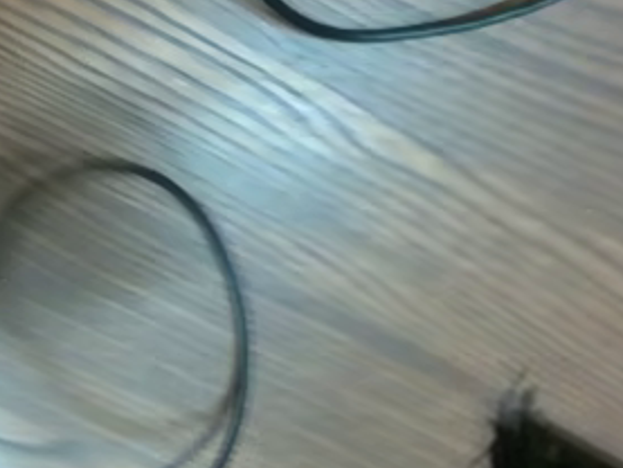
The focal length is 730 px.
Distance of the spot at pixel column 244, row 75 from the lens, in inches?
10.4
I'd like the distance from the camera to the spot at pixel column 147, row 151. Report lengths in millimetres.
259
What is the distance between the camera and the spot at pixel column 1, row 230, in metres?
0.249
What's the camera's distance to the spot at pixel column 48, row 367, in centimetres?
26.5
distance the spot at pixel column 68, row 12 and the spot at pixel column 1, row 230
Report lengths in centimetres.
8.2
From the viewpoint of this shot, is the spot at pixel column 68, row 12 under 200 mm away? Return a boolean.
False
